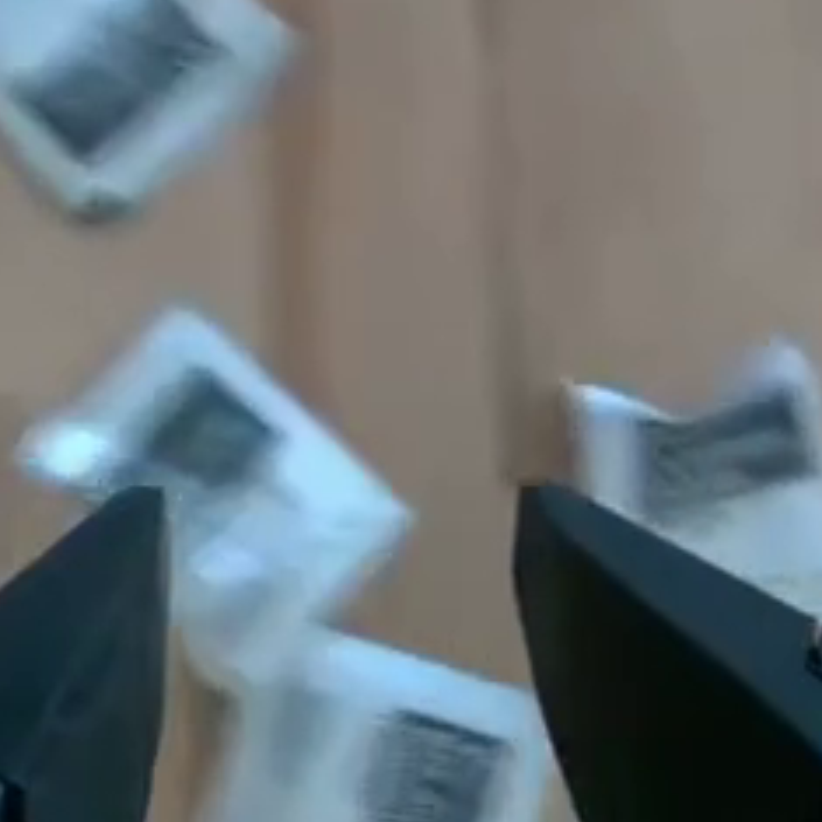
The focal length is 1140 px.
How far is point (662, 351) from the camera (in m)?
0.217
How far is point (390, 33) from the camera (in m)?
0.225
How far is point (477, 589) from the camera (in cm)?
20.7
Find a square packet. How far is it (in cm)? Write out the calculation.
Location: (190, 428)
Opposite edges: (99, 385), (326, 613)
Span in the image = sqrt((326 - 99)^2 + (613 - 385)^2) = 322 px
Actual span ≈ 5.8 cm
Depth = focal length * actual span / span in the image = 1140 * 5.8 / 322 = 20.5 cm
